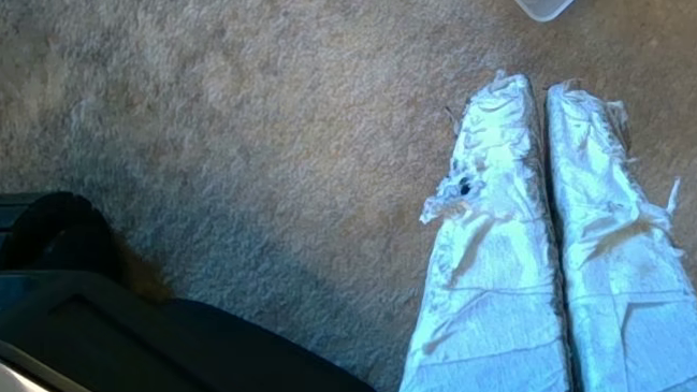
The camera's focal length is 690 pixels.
distance from camera to the black wheel at (22, 232) = 48.8cm
depth of point (302, 292) = 56.7cm
point (207, 360) or point (96, 245) in front = point (207, 360)
point (379, 40) camera depth = 49.3cm
distance point (302, 292) to the black wheel at (22, 232) = 19.5cm
